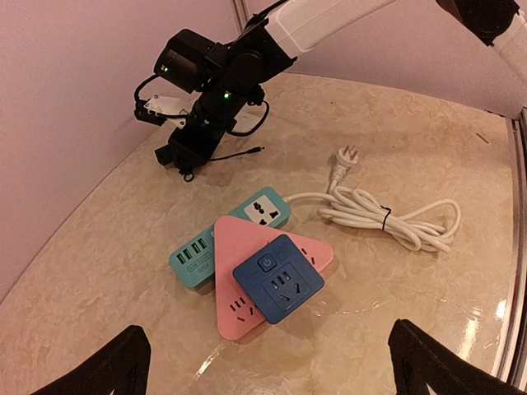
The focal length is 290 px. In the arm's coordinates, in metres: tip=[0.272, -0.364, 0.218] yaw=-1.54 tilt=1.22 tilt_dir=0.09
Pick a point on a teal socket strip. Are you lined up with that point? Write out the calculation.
Teal socket strip: at (266, 209)
Where the gripper would land if it went straight down: (307, 390)
Error right in the image ≈ -0.030 m
Error up in the image ≈ 0.208 m
Image right, in the arm's axes = (cos(yaw), sin(yaw)) = (cos(-1.54), sin(-1.54)) = (0.031, -1.000)
Image up, in the arm's axes = (-sin(yaw), cos(yaw)) = (1.000, 0.031)
Move = error right × image right + error up × image up = -0.030 × (0.031, -1.000) + 0.208 × (1.000, 0.031) = (0.207, 0.036) m
New position = tip + move = (0.272, -0.364) + (0.207, 0.036) = (0.479, -0.328) m
Distance to move = √(0.207² + 0.036²) = 0.210 m
Lined up (within 0.02 m)? 0.210 ≥ 0.02, so no
